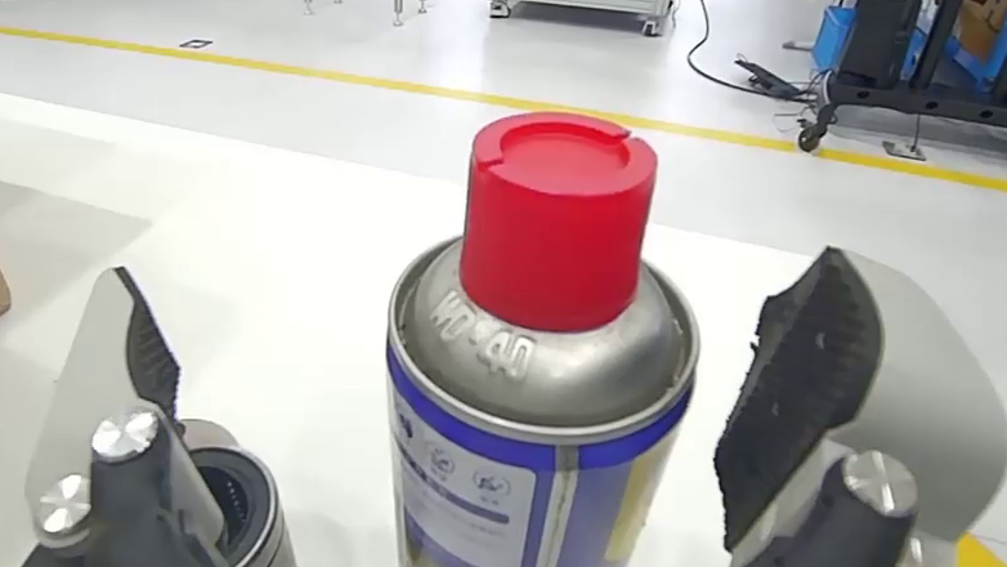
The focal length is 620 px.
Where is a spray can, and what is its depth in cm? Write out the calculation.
Location: (542, 358)
Edge pixels: (391, 385), (694, 365)
Span in pixels = sqrt((694 - 391)^2 + (385 - 365)^2) = 304 px
Real span ≈ 5.9 cm
Distance from the camera = focal length * real span / span in pixels = 620 * 5.9 / 304 = 12.0 cm
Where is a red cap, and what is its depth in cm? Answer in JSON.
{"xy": [559, 197], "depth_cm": 9.8}
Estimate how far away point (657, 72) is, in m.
2.61
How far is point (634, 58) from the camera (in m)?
2.76
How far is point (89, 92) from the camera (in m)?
2.37
